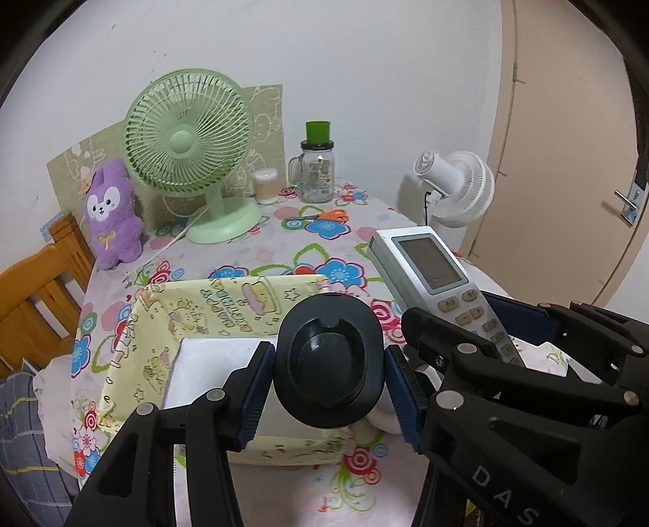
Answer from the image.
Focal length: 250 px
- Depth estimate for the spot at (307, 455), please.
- Depth: 12.5 cm.
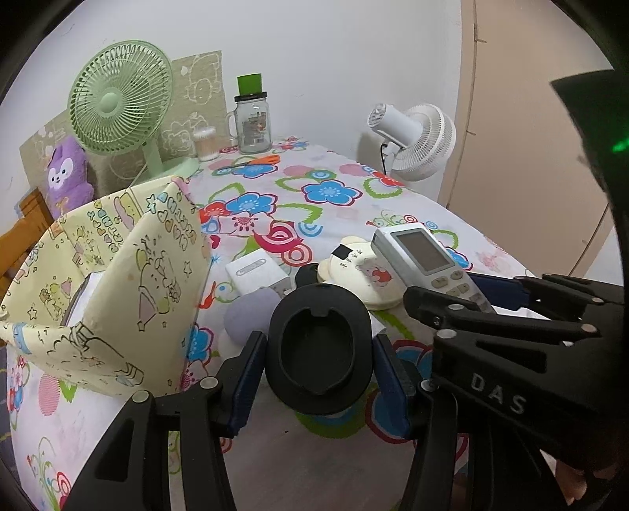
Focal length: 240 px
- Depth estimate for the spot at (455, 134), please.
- Depth: 54.7 cm.
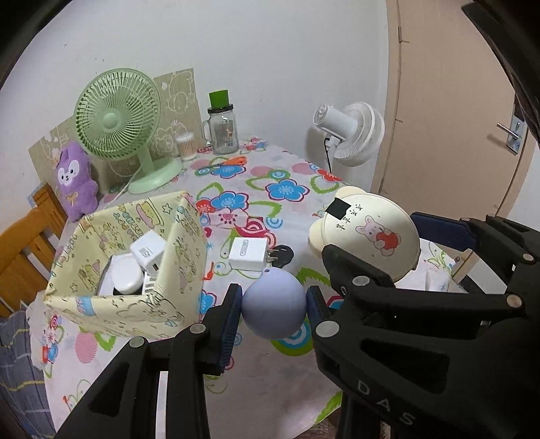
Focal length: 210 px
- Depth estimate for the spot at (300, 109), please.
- Depth: 73.2 cm.
